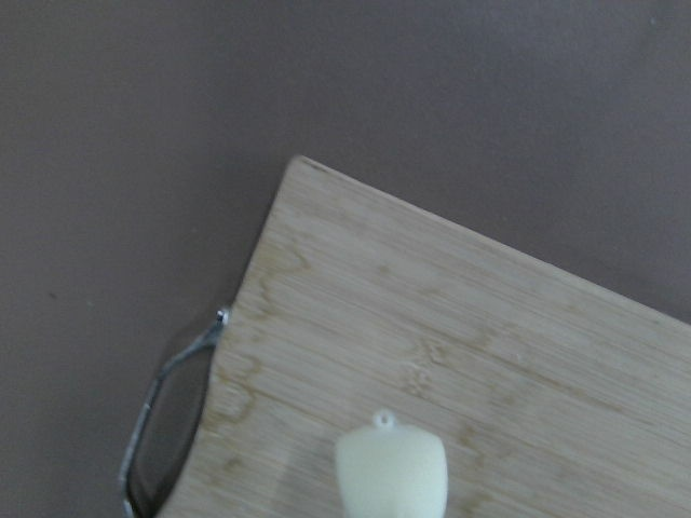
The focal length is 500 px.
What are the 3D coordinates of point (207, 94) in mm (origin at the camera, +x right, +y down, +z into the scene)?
(-49, -58, 176)

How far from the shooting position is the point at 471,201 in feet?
0.597

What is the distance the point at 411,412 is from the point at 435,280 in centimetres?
4.4

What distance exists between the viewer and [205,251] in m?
0.186

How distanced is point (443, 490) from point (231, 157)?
13.2 centimetres

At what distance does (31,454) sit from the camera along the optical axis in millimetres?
198

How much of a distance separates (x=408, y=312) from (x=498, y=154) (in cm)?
6.8

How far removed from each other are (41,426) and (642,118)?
25.6 centimetres

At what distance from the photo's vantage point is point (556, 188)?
0.181 m

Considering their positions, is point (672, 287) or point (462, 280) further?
point (672, 287)

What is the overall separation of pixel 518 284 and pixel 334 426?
0.076 meters

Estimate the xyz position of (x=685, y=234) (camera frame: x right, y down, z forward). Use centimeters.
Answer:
(12.6, -0.8, 18.5)

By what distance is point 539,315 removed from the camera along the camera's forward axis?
162 mm

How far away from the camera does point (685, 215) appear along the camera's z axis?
0.601ft

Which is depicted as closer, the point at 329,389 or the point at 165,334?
the point at 329,389

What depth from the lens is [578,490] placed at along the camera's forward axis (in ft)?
0.552

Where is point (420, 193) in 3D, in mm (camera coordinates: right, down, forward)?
(27, -23, 181)

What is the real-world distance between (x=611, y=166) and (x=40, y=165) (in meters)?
0.207

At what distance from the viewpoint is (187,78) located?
0.575 ft

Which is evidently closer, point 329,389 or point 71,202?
point 329,389

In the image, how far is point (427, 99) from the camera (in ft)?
0.578
